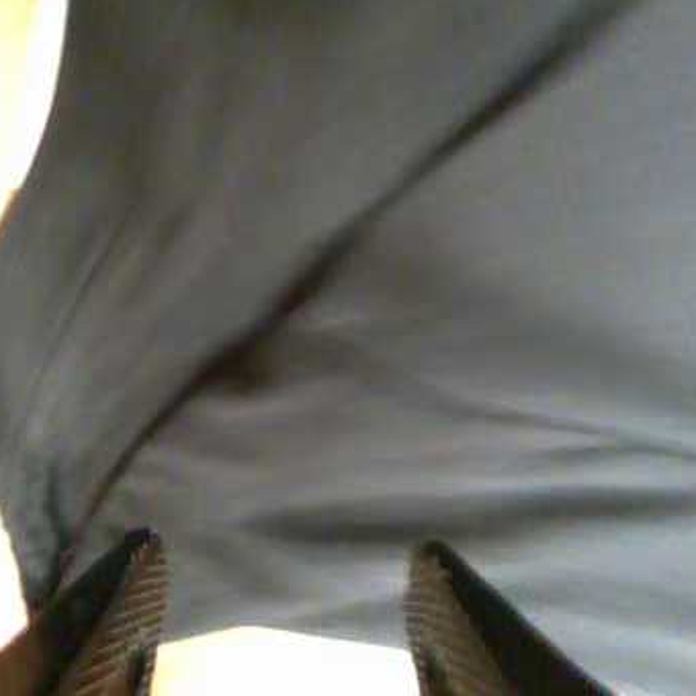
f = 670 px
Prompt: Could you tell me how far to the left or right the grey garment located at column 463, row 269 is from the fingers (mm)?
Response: Estimate: 32 mm right.

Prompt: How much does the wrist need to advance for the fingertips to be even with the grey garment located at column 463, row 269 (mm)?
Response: Around 44 mm forward.

